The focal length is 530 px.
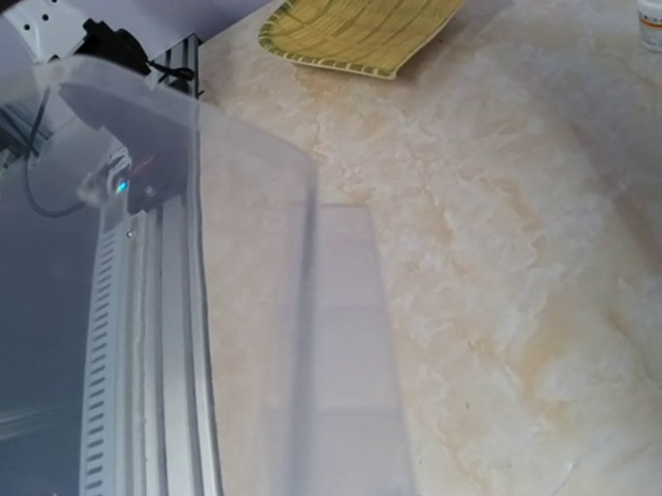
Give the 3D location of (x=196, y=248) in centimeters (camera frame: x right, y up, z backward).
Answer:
(-11.0, 0.0, -44.1)

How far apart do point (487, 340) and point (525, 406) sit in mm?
44

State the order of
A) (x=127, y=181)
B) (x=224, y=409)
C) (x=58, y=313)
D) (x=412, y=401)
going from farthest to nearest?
(x=127, y=181), (x=58, y=313), (x=224, y=409), (x=412, y=401)

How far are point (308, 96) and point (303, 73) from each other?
1.58 inches

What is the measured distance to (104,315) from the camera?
0.450 meters

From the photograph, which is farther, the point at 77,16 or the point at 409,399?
the point at 77,16

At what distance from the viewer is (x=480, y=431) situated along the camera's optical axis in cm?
26.1

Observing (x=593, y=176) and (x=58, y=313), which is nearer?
(x=593, y=176)

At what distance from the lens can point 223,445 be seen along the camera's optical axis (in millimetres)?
326

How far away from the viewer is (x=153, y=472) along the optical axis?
1.110 feet

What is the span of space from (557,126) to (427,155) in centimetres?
9.4

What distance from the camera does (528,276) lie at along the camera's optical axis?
11.56 inches

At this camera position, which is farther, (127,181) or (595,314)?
(127,181)

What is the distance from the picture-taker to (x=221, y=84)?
0.575m

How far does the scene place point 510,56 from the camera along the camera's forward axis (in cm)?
39.3

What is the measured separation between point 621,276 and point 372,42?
0.302m

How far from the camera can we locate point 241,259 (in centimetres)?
41.3

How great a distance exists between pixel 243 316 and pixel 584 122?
0.275 meters

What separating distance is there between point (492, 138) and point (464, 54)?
0.104m

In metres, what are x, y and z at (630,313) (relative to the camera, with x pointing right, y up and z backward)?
(0.161, -0.035, -0.254)

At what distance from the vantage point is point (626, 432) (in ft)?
0.742

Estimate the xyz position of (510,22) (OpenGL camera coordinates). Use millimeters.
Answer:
(157, 192, -414)

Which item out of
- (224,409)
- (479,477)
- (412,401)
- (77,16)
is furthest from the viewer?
(77,16)
